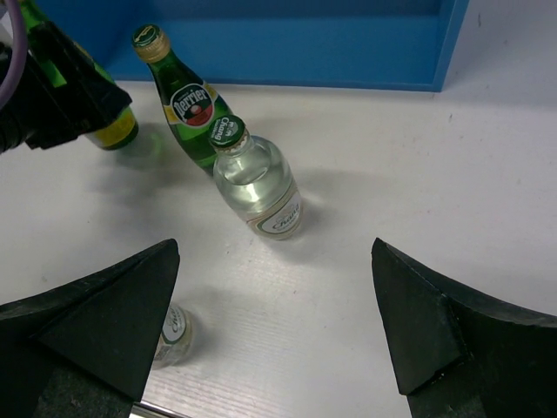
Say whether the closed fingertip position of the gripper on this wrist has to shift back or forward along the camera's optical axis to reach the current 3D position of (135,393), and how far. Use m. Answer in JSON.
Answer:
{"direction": "back", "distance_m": 0.040}

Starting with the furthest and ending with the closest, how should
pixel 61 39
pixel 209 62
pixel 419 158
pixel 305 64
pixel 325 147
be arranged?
1. pixel 209 62
2. pixel 305 64
3. pixel 325 147
4. pixel 419 158
5. pixel 61 39

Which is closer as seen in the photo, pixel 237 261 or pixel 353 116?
pixel 237 261

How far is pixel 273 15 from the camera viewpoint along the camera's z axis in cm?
50.5

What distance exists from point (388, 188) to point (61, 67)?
13.66 inches

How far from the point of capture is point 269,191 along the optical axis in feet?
0.906

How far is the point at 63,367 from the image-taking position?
76mm

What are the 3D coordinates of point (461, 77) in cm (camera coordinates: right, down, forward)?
(21.4, -15.8, 41.1)

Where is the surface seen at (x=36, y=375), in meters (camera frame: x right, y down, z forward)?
(-0.050, 0.034, 0.068)

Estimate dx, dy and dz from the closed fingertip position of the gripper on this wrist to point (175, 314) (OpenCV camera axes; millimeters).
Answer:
(-98, 82, 169)

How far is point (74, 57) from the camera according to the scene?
32.0 centimetres

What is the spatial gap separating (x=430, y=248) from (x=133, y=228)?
0.342 metres

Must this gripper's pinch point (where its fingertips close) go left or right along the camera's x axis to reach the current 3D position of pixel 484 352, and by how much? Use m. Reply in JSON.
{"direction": "right", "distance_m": 0.042}

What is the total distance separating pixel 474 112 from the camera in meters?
0.389

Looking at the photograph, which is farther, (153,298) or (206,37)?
(206,37)

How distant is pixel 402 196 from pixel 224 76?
29.3 cm

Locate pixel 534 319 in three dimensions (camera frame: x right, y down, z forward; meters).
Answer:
(0.048, 0.022, 0.065)

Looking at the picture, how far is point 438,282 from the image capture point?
0.311 feet

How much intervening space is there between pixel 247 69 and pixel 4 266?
0.411 metres

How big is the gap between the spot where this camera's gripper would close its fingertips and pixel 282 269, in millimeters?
218

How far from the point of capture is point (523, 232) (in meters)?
0.330

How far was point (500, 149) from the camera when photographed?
1.202 ft

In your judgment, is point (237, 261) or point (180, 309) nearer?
point (180, 309)

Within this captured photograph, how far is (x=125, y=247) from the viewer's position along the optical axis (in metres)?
0.411

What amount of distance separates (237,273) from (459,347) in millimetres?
316

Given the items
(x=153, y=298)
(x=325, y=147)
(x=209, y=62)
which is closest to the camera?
(x=153, y=298)

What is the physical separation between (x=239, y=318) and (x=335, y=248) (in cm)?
12.3
